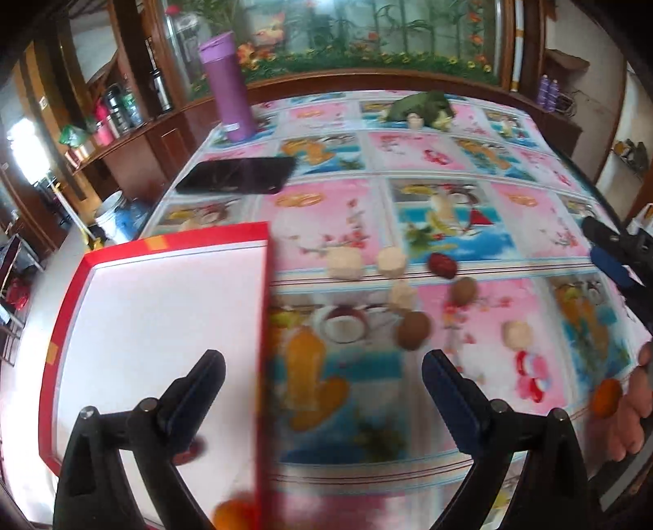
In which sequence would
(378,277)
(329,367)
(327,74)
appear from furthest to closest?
(327,74) > (378,277) > (329,367)

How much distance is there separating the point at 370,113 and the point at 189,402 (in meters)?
0.52

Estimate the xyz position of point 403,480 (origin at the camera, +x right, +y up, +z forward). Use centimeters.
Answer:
(4.9, -12.1, 11.0)

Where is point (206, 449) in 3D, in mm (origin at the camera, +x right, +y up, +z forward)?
(-78, -113, 127)

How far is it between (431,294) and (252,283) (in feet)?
0.47

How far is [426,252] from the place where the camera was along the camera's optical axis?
0.680 feet

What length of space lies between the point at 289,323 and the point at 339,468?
10.9 centimetres

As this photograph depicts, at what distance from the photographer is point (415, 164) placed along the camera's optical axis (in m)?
0.29

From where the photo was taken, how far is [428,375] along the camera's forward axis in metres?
0.10

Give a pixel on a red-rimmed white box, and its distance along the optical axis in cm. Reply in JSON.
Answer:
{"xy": [163, 322], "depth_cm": 18.3}

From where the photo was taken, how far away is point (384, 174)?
0.910 ft

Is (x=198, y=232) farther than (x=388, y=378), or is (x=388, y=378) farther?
(x=198, y=232)

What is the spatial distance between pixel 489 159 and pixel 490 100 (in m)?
1.14

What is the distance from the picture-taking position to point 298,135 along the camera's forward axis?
0.37m

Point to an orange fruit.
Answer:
(234, 511)

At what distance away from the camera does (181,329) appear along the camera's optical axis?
0.587ft

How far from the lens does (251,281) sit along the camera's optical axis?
203 mm

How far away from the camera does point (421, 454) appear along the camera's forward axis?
4.69 inches

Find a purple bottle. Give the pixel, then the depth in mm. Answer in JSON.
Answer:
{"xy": [228, 104], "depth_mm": 337}

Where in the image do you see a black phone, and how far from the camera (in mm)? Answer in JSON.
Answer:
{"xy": [236, 175], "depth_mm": 294}

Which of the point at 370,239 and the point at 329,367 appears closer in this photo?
the point at 329,367
